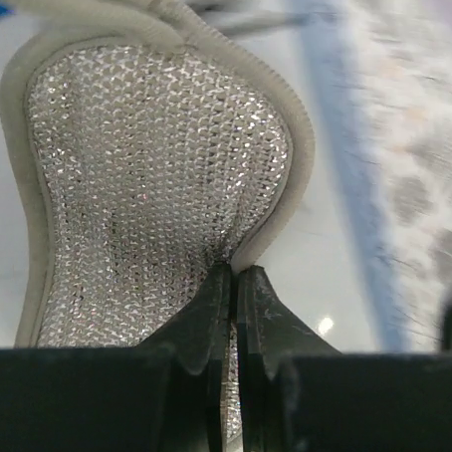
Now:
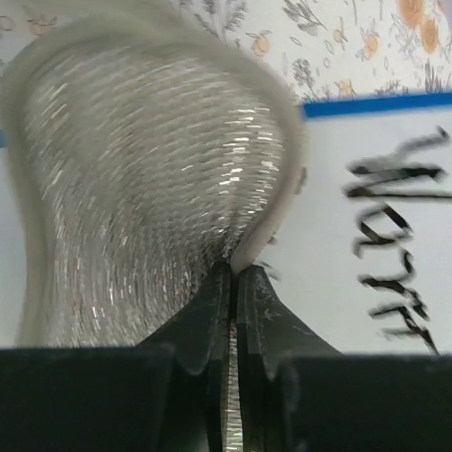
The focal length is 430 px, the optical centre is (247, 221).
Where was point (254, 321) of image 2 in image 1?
on the gripper
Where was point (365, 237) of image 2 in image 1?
moved
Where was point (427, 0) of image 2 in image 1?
out of view
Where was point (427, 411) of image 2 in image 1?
on the gripper
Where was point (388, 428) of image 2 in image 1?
on the gripper
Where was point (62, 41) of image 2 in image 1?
moved
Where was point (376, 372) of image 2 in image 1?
on the gripper
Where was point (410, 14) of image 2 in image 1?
out of view
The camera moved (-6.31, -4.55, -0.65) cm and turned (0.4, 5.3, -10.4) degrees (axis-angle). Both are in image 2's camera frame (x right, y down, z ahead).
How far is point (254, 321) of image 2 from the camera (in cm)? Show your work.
In image 1: it moves with the camera, so can't triangulate
Depth: about 9.2 cm
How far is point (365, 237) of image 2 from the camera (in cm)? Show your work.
In image 1: it moved, so can't triangulate
Depth: about 14.5 cm
